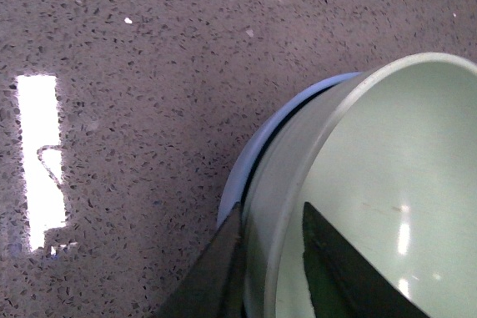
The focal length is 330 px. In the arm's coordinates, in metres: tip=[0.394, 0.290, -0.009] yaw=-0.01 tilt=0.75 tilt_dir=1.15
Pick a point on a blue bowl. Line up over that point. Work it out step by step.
Blue bowl: pixel (254, 158)
Where the gripper would land: (264, 210)
Error right in the picture: about 0.001 m
Error up in the picture: about 0.017 m
Picture right, in the arm's axes = (cos(yaw), sin(yaw)) = (cos(-0.01), sin(-0.01)) = (1.000, -0.010)
Picture up, in the arm's axes = (-sin(yaw), cos(yaw)) = (0.010, 1.000)
Move = error right * picture right + error up * picture up = 0.001 * (1.000, -0.010) + 0.017 * (0.010, 1.000) = (0.001, 0.017) m
Target = tip + move = (0.394, 0.290) + (0.001, 0.017) = (0.395, 0.307) m
Distance to move = sqrt(0.001^2 + 0.017^2) = 0.017 m
Lined up before the move (within 0.02 m)? 0.017 < 0.02, so yes
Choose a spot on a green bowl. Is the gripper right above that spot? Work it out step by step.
Green bowl: pixel (404, 183)
Where the gripper would land: (264, 210)
Error right in the picture: about 0.096 m
Error up in the picture: about 0.010 m
Picture right, in the arm's axes = (cos(yaw), sin(yaw)) = (cos(-0.01), sin(-0.01)) = (1.000, -0.010)
Picture up, in the arm's axes = (-sin(yaw), cos(yaw)) = (0.010, 1.000)
Move = error right * picture right + error up * picture up = 0.096 * (1.000, -0.010) + 0.010 * (0.010, 1.000) = (0.096, 0.009) m
Target = tip + move = (0.394, 0.290) + (0.096, 0.009) = (0.490, 0.299) m
Distance to move = sqrt(0.096^2 + 0.009^2) = 0.096 m
Lined up (within 0.02 m)? 0.096 >= 0.02, so no
